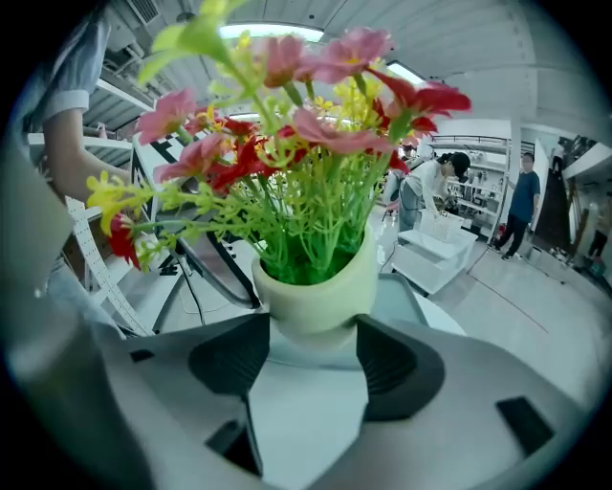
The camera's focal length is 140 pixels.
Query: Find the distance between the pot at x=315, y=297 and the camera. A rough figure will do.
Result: Its depth is about 0.07m.
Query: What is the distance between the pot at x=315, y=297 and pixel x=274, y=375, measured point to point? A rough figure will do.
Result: 0.22m
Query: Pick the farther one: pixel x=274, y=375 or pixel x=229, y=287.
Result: Pixel x=274, y=375 is the more distant one.
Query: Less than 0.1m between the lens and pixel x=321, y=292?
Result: Yes.
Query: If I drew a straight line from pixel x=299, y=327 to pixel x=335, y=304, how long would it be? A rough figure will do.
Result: It comes to 0.03m.
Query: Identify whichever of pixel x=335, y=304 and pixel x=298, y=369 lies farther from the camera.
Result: Pixel x=298, y=369 is further.
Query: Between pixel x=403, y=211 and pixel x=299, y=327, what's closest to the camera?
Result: Pixel x=299, y=327 is closer to the camera.
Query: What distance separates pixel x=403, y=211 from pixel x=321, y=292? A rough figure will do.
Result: 1.67m or so.
